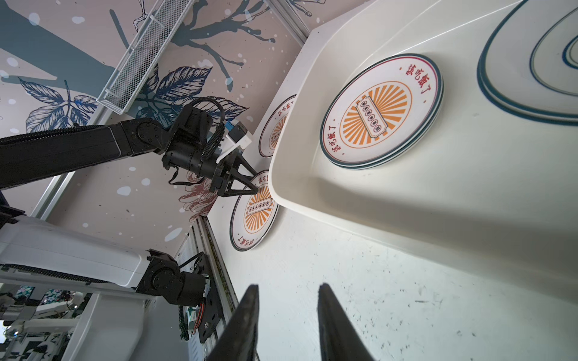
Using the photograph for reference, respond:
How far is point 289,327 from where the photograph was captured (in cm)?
28.8

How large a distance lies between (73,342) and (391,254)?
0.943 m

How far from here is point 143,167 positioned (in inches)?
24.65

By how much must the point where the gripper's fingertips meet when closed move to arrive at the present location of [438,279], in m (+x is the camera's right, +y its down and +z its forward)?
(0.144, 0.041, 0.099)

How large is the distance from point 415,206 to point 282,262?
0.221 metres

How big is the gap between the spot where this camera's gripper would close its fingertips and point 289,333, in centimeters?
24.4

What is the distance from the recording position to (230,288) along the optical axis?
1.417 feet

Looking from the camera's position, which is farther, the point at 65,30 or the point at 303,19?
the point at 303,19

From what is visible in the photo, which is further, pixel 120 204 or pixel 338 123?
pixel 120 204

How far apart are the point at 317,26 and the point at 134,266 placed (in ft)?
2.643

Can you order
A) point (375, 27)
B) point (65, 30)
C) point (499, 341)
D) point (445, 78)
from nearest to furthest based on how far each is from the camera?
point (499, 341) → point (445, 78) → point (375, 27) → point (65, 30)

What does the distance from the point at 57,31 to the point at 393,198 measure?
78.8 cm

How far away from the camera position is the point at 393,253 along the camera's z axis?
0.231m

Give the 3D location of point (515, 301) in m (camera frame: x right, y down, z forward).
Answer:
(0.175, 0.089, 0.155)

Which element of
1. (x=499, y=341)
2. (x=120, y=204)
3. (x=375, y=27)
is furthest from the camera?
(x=120, y=204)

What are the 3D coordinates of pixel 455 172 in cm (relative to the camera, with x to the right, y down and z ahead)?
(17.9, -0.5, 21.6)

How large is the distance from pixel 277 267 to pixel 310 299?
3.46 inches

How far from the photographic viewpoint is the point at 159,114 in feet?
2.014

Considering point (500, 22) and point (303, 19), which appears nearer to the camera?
point (500, 22)

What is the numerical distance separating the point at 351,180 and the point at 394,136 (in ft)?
0.273

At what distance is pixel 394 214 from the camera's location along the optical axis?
0.244 metres

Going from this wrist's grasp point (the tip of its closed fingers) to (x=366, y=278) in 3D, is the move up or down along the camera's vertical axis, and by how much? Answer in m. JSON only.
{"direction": "down", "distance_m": 0.062}

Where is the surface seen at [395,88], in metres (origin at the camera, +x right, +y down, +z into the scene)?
(0.158, -0.123, 0.300)

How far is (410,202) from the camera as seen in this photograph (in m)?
0.237

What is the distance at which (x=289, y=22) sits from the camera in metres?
0.710

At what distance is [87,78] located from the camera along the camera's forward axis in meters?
0.519

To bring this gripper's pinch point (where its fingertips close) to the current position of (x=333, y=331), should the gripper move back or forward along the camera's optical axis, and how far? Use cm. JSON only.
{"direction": "back", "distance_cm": 2.8}
